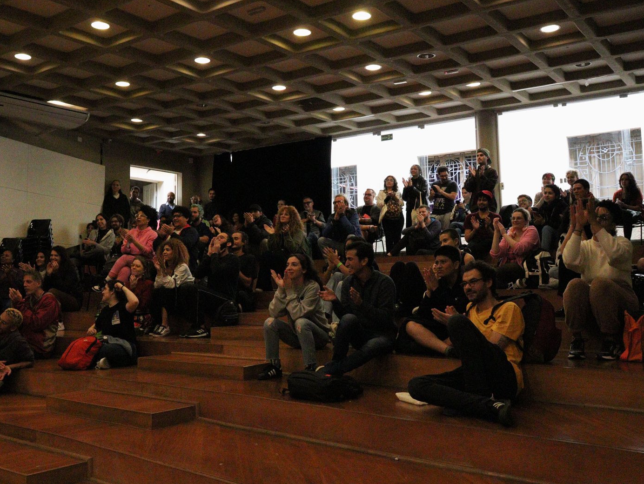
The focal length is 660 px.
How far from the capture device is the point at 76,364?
5.68 meters

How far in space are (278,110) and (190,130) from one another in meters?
1.85

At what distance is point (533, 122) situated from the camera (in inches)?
423

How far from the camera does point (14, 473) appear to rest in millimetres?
3413

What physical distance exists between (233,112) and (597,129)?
18.8ft

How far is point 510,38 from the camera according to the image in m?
7.84

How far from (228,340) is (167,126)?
6343mm

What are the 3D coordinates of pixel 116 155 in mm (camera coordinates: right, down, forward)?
(-3940, -1655, 12460)

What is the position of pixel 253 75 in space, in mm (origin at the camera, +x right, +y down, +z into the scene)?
(-974, -2367, 9258)

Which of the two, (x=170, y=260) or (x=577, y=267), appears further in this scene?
(x=170, y=260)

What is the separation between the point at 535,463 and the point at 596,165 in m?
8.23

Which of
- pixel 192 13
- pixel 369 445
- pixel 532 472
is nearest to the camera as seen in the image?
pixel 532 472

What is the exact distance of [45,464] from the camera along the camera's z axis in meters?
3.55

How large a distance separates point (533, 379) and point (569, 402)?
0.76 feet

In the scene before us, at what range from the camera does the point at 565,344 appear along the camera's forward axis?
4.88 metres

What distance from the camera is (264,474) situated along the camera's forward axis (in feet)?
10.3

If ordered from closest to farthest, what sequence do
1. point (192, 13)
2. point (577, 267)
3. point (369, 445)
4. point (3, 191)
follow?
point (369, 445), point (577, 267), point (192, 13), point (3, 191)

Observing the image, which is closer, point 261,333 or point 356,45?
point 261,333

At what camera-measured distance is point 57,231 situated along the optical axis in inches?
428

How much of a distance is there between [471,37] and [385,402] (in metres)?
5.41

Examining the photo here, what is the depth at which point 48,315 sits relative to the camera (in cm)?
642

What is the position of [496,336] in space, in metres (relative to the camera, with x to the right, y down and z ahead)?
(0.97, 0.53, 3.69)

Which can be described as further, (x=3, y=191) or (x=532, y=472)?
(x=3, y=191)
